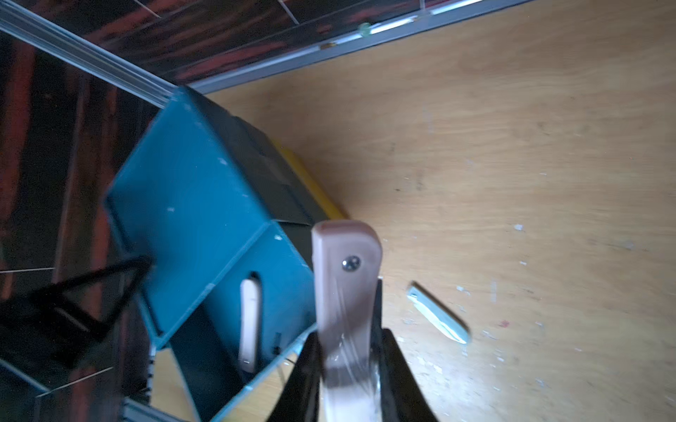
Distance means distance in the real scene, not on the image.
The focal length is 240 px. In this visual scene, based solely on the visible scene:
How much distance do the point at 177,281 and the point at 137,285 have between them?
0.041 m

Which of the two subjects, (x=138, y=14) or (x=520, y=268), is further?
(x=138, y=14)

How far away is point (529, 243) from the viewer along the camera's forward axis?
1.040 ft

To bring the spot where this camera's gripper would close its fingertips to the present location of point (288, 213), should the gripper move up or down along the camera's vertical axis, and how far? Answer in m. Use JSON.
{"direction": "up", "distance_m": 0.047}

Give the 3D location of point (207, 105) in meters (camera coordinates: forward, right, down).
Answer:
(0.279, -0.157, -0.115)

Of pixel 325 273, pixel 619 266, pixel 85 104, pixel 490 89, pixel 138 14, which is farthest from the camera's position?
pixel 85 104

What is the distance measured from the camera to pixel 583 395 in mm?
282

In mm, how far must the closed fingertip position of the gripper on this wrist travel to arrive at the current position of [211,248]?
182

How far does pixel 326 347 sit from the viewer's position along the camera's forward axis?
0.080m

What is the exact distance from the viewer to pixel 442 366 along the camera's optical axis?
1.117 feet

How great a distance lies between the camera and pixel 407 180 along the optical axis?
38.5cm

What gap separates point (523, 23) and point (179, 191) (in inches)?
20.15

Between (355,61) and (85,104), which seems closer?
(355,61)

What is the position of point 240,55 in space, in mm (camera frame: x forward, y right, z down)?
(532, -227, -325)

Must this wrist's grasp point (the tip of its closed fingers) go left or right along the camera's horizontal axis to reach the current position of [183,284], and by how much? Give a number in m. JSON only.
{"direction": "left", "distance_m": 0.159}

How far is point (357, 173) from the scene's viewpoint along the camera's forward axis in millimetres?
418

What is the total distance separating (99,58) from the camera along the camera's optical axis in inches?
21.45

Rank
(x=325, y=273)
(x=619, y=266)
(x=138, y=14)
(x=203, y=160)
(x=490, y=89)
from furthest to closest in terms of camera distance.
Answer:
(x=138, y=14), (x=490, y=89), (x=619, y=266), (x=203, y=160), (x=325, y=273)

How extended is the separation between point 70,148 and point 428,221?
752mm

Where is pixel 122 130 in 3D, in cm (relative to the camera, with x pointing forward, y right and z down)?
(59.5, -55.1, -18.7)

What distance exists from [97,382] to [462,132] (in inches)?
35.47

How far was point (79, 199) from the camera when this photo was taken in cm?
52.3

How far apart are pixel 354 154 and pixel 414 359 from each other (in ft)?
1.056

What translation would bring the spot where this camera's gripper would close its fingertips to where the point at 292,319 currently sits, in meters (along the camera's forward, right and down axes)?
(0.170, -0.055, 0.064)

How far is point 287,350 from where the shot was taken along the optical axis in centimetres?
22.8

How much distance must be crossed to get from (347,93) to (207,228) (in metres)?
0.339
